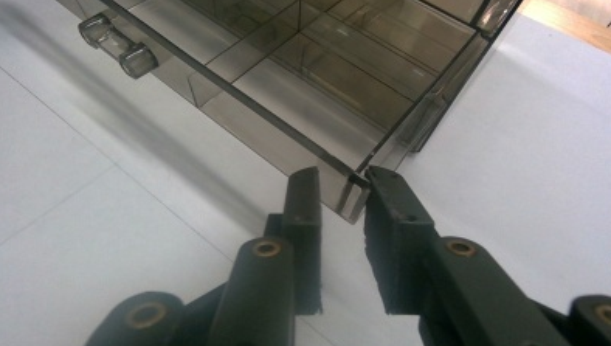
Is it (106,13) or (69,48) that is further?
(69,48)

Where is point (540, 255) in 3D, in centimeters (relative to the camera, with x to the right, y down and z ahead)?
(11.2, 3.9, 15.7)

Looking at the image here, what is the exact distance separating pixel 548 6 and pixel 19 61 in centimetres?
42.8

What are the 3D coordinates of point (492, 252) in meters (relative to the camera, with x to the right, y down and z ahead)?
(0.087, 0.037, 0.155)

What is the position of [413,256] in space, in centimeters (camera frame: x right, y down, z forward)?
(2.3, 1.8, 7.2)

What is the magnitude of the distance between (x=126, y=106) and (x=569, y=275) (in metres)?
0.232

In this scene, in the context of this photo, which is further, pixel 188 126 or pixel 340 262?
pixel 188 126

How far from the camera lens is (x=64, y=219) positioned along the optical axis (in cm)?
14.0

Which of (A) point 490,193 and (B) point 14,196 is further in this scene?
(A) point 490,193

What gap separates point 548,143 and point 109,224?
9.32 inches

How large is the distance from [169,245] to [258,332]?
10.3cm

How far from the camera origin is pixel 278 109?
186 mm

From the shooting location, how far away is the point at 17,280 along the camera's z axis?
0.127m

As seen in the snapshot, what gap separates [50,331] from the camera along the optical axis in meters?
0.119

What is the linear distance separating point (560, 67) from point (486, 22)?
17.0 centimetres

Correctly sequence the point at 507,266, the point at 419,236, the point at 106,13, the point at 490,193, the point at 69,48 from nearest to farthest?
the point at 419,236
the point at 106,13
the point at 507,266
the point at 490,193
the point at 69,48

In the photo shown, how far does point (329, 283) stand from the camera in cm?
13.9

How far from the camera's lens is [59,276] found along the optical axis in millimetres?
129

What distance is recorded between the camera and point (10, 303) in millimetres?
122

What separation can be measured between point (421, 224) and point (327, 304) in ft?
0.254

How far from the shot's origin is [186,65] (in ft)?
0.357

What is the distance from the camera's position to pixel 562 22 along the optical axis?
313mm

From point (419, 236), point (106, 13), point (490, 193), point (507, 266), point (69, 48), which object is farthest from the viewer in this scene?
point (69, 48)
